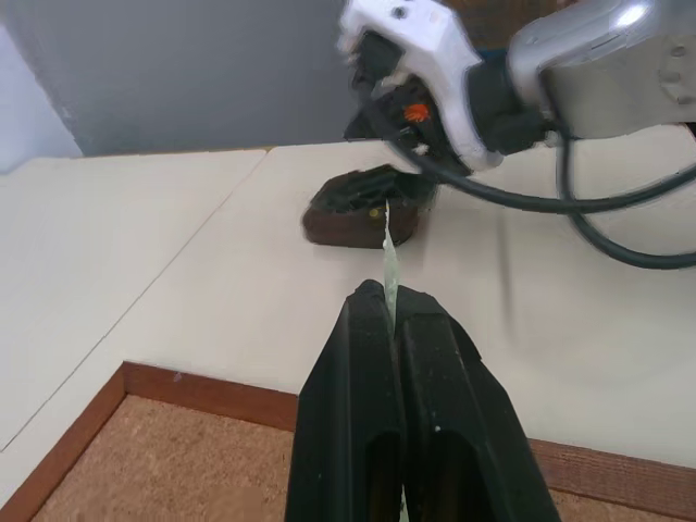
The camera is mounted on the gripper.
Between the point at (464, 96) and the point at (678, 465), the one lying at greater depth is the point at (464, 96).
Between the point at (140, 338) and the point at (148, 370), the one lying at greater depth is the point at (140, 338).
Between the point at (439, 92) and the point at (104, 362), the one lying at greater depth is the point at (104, 362).
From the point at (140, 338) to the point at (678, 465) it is 0.31 m.
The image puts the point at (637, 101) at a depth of 0.18 m.
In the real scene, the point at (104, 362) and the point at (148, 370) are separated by 0.06 m, point to point.
